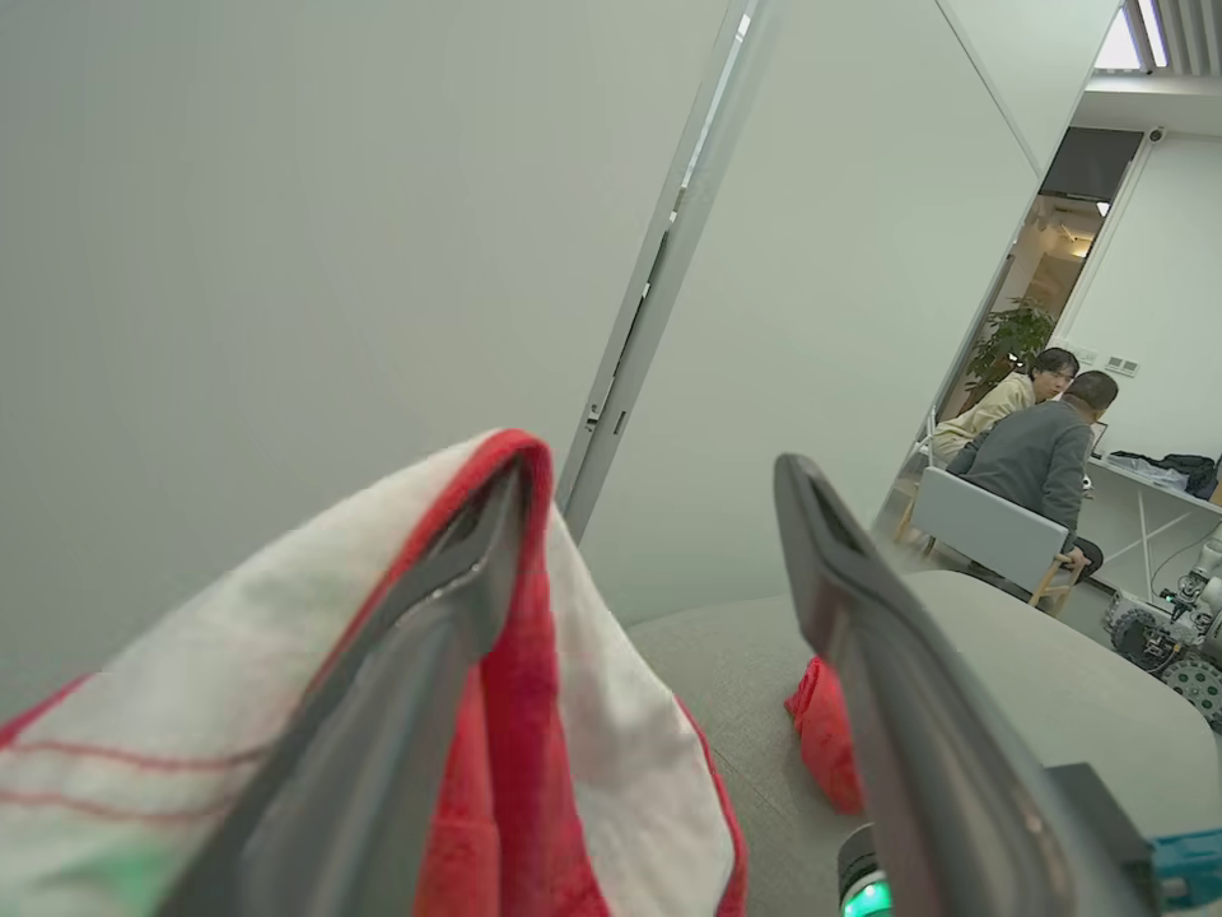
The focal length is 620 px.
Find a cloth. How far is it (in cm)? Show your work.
Position in the image: (1024, 456)
Edge pixels: (1013, 502), (1076, 411)
Size in the image = √((1076 - 1013)² + (502 - 411)²) = 111 px
Actual size ≈ 44.7 cm
Depth = focal length · actual size / size in the image = 620 · 44.7 / 111 = 249.7 cm
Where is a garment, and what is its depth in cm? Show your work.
Position in the image: (951, 431)
Edge pixels: (932, 451), (1031, 382)
Size in the image = √((1031 - 932)² + (451 - 382)²) = 121 px
Actual size ≈ 58.7 cm
Depth = focal length · actual size / size in the image = 620 · 58.7 / 121 = 300.8 cm
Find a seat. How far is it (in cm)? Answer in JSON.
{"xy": [973, 520], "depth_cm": 264.9}
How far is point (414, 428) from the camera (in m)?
0.653
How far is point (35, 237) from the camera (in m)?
0.404
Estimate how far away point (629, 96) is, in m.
0.654
